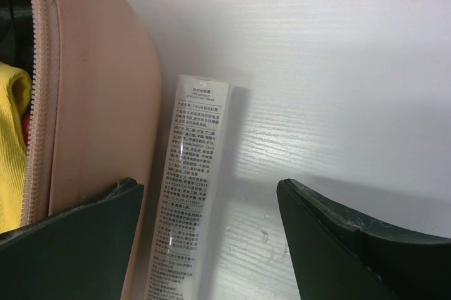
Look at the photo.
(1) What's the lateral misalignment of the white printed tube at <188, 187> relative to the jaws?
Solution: left: 1.3 cm
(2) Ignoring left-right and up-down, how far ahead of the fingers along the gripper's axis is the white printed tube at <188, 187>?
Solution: 0.9 cm
